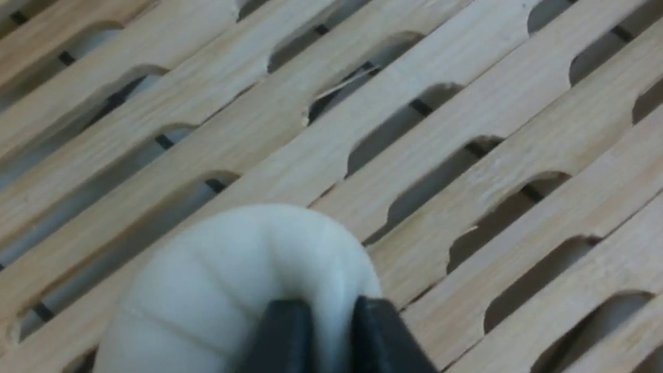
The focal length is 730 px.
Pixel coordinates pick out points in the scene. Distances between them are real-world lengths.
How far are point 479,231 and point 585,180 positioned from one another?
0.025 metres

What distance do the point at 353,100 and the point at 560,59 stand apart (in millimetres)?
48

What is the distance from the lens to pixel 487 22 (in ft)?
0.575

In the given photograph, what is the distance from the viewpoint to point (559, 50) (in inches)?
6.75

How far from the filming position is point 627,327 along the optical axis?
155 millimetres

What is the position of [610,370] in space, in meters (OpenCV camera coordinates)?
(0.056, 0.037, 0.153)

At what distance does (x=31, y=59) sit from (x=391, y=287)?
106 mm

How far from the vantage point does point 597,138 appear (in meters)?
0.163

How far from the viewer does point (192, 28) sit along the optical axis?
180mm

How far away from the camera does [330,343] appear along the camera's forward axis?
0.373 feet

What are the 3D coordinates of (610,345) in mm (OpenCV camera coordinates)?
(57, 32, 154)

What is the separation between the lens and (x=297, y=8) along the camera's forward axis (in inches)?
7.08

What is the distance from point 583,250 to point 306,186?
61 millimetres

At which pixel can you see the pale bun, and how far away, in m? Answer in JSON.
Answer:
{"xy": [204, 327], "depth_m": 0.120}

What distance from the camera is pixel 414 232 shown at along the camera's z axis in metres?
0.157

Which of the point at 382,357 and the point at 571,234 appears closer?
the point at 382,357

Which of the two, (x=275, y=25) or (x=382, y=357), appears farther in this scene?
(x=275, y=25)

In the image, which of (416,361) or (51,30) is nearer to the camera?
(416,361)
